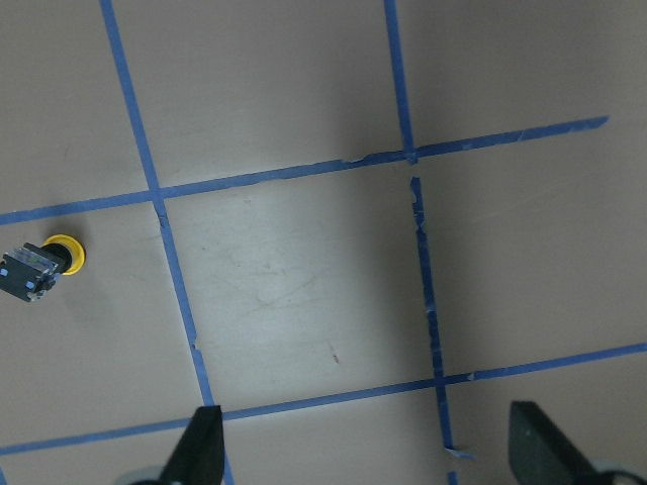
I'd like to know which is nearer the camera: the spot at pixel (196,330) or the spot at pixel (546,57).
=> spot at pixel (546,57)
If I drew a straight line from the spot at pixel (42,266) to the spot at pixel (283,322), how long would it be (cm)? Number only.
=> 22.2
I need the actual distance from the spot at pixel (196,330) to the spot at pixel (164,366), not the on-screen one. Use cm. Number only.
=> 5.4
please estimate depth for the spot at pixel (16,24)
Use cm. Number only.
=> 39.3
For the spot at pixel (42,266) and the spot at pixel (164,366), which is farther from the camera?
=> spot at pixel (164,366)
